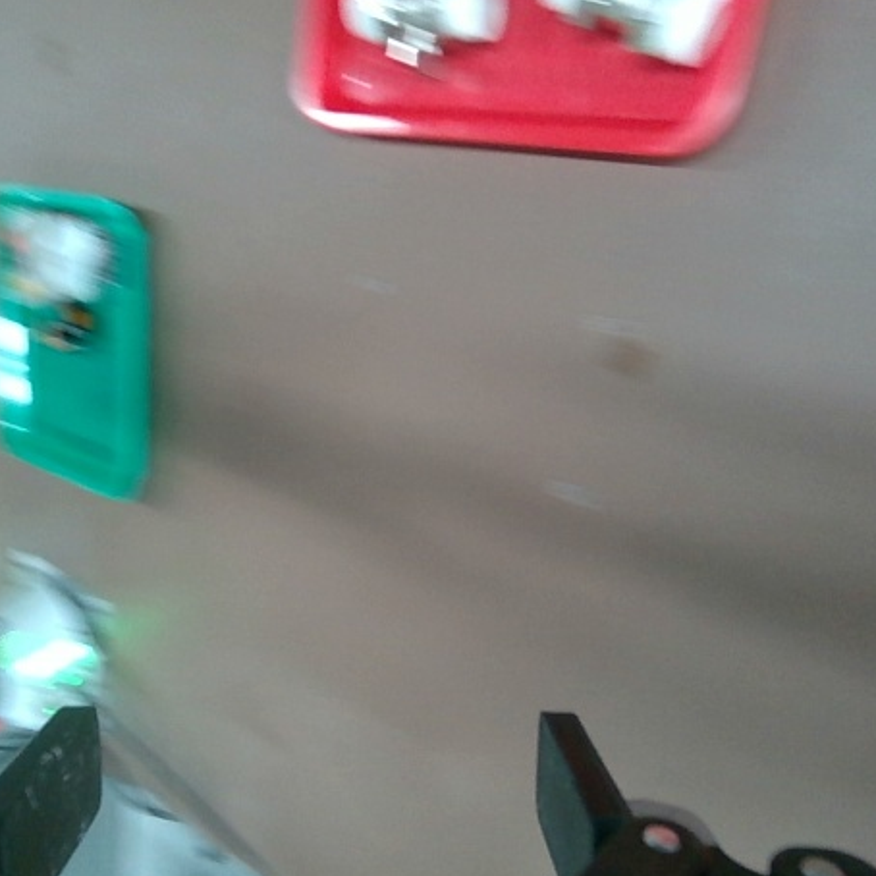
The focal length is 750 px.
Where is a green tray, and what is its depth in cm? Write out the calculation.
Position in the image: (68, 298)
Endpoints: (67, 193), (67, 477)
Apparent span = 477 - 193 = 284 px
Actual span: about 32.5 cm
Distance = focal length * actual span / apparent span = 750 * 32.5 / 284 = 85.8 cm
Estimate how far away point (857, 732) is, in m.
0.498
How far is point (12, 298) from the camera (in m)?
0.878
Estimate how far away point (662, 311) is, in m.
0.512
